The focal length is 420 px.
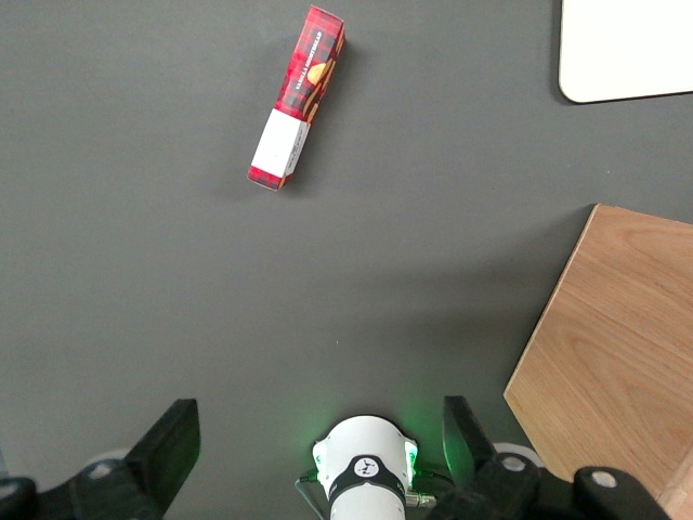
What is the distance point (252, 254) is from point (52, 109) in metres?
0.34

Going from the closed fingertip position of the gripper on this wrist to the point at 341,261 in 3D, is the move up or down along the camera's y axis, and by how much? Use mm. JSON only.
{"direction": "up", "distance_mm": 59}

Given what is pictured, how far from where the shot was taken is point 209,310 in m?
0.69

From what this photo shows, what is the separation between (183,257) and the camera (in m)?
0.66

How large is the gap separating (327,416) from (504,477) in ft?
2.27

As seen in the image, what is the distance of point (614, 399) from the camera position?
0.48 meters

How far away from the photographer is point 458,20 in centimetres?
55.9

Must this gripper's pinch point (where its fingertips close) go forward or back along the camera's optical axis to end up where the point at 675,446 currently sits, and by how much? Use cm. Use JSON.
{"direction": "forward", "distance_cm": 23.1}

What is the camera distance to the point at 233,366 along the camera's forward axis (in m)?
0.72

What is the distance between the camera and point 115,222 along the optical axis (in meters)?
0.64

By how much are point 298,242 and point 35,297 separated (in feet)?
1.46

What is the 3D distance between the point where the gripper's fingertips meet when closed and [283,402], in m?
0.62

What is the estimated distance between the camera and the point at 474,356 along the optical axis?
712 millimetres

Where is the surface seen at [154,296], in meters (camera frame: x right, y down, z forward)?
(-0.318, 0.050, 0.681)

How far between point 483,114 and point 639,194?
0.886 ft

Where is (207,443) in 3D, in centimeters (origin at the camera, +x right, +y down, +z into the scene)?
(-26.2, 32.7, 76.9)

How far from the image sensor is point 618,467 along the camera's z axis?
44.7 cm

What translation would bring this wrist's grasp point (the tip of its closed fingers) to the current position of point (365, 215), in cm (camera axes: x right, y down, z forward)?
(3.6, -12.9, 47.6)

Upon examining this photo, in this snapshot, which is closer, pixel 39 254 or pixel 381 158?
pixel 381 158

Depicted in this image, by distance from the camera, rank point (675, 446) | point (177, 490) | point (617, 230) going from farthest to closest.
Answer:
point (617, 230) → point (675, 446) → point (177, 490)

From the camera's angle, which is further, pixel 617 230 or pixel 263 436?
pixel 263 436

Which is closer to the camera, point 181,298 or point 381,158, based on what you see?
point 381,158

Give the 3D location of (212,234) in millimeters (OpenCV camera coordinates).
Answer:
(-212, -48, 650)

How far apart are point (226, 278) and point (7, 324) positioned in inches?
15.13

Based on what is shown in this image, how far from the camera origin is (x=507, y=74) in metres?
0.58

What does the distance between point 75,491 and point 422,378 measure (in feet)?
2.21

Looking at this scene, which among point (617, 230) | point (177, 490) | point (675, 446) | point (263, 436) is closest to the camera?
point (177, 490)
